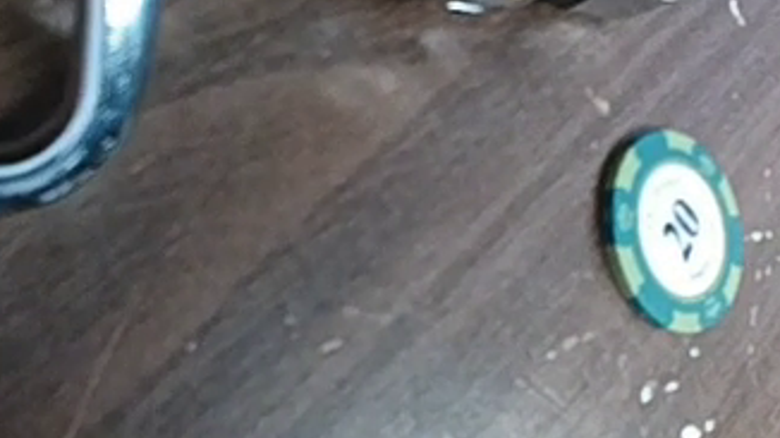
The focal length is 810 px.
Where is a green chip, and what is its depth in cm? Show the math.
Location: (668, 214)
Opposite edges: (650, 132), (694, 330)
Apparent span = sqrt((694 - 650)^2 + (330 - 132)^2) = 203 px
Real span: about 3.9 cm
Distance from the camera = focal length * real span / apparent span = 810 * 3.9 / 203 = 15.6 cm
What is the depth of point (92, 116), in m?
0.09
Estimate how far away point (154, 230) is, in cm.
10.1
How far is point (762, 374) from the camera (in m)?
0.16
